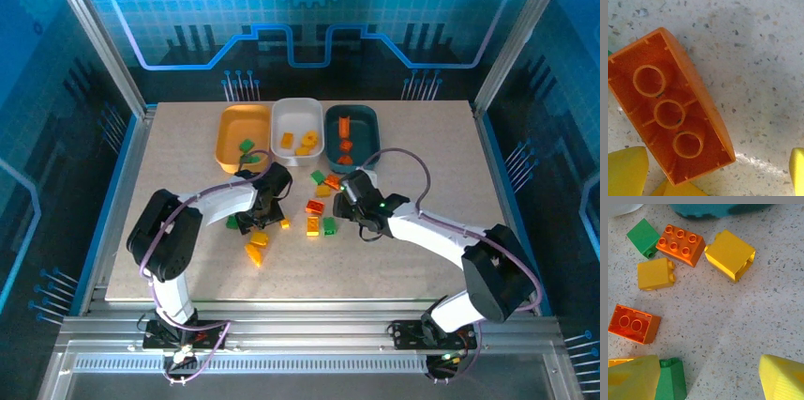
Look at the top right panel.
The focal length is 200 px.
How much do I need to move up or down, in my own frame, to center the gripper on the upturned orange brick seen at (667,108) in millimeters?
Go 22 mm up.

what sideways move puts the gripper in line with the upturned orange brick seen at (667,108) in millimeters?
23 mm to the left, more or less.

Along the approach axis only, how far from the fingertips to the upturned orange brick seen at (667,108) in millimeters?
7 mm along the approach axis.

